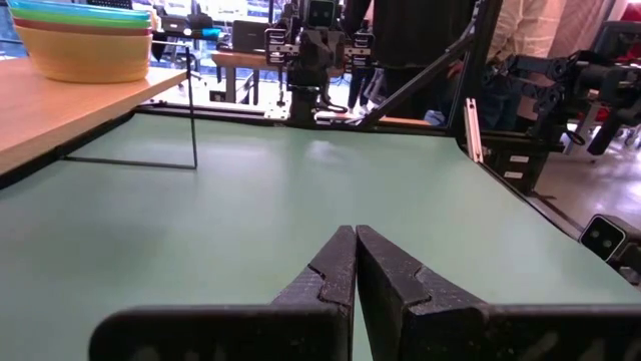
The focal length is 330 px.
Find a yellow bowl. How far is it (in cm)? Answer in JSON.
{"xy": [76, 58], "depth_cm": 31.0}
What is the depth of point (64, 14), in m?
0.291
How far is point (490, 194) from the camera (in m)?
0.529
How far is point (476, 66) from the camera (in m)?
0.699
